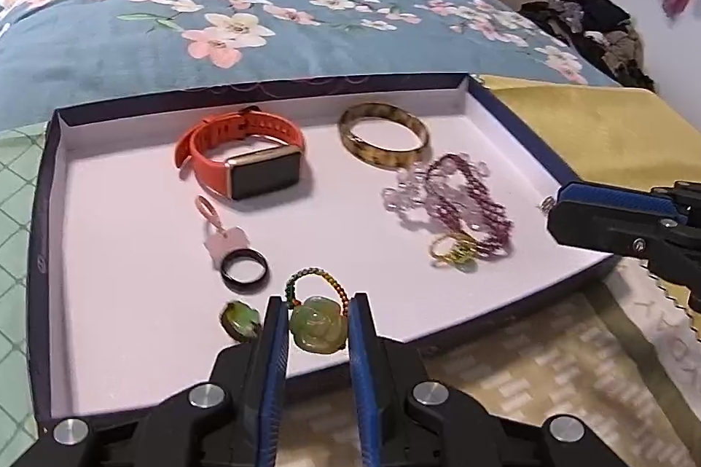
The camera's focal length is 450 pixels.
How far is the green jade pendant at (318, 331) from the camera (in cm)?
13.4
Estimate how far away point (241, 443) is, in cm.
7.1
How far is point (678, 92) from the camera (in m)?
1.224
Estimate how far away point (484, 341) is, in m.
0.192
